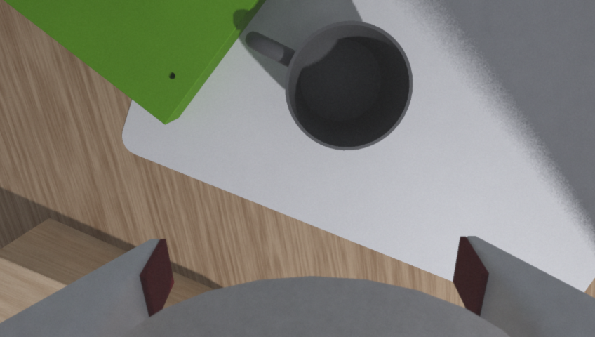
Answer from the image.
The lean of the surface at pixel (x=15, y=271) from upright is 90 degrees.
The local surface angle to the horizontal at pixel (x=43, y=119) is 0 degrees.
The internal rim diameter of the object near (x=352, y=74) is 0.067m.
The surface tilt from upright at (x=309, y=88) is 90 degrees.
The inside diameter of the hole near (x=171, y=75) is 0.004m.
